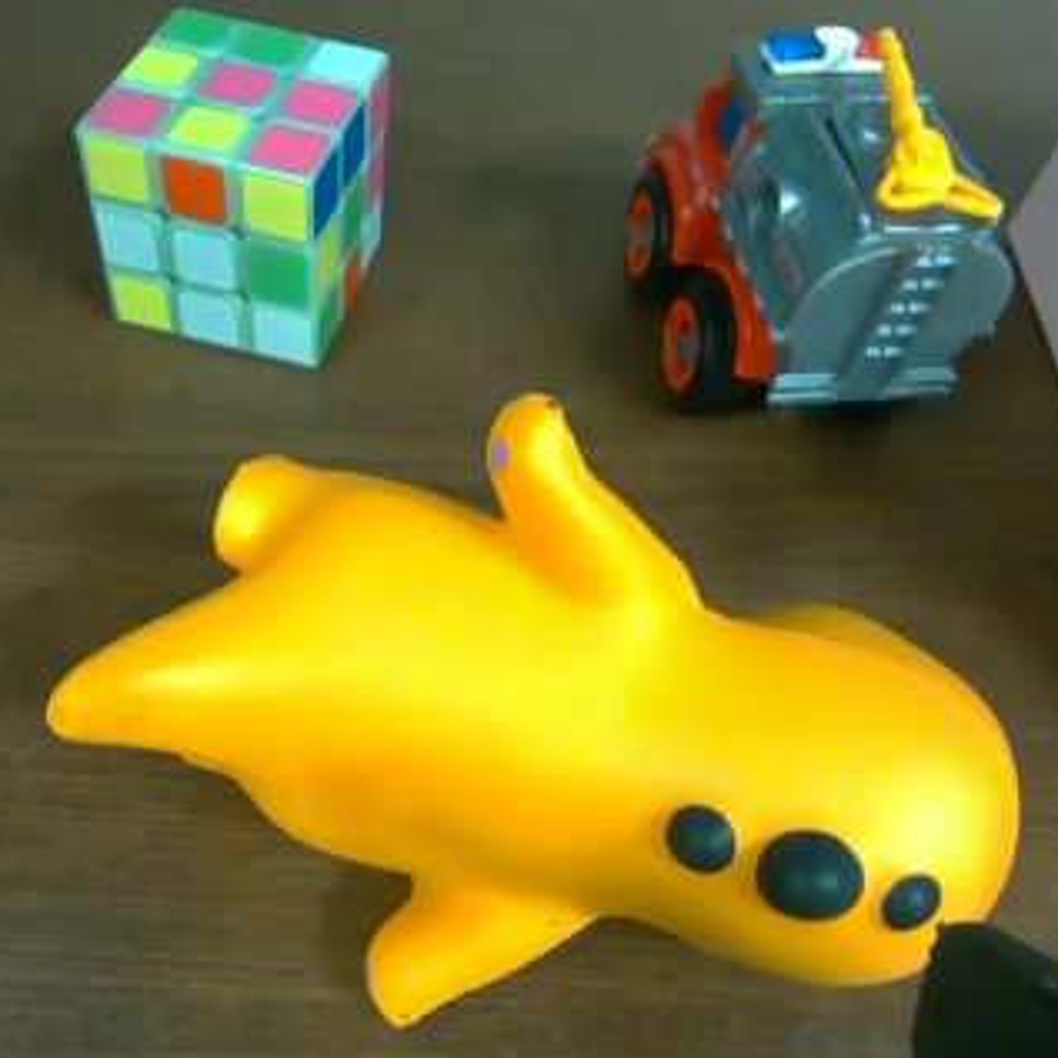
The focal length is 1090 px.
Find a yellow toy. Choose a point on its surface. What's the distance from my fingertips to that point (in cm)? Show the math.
Where the fingertips would meet: at (405, 987), depth ≈ 9.5 cm
Yellow toy: at (482, 702), depth ≈ 15.7 cm
Forward = object depth − fingertip depth = 15.7 − 9.5 = 6.2 cm
Right of the fingertips ≈ 1.0 cm
Down from the fingertips ≈ -2.0 cm
Straight-line distance = √(forward² + right² + down²) = √(6.2² + 1.0² + (-2.0)²) = 6.6 cm
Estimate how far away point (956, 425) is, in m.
0.283
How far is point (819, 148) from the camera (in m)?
0.228
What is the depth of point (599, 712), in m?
0.155
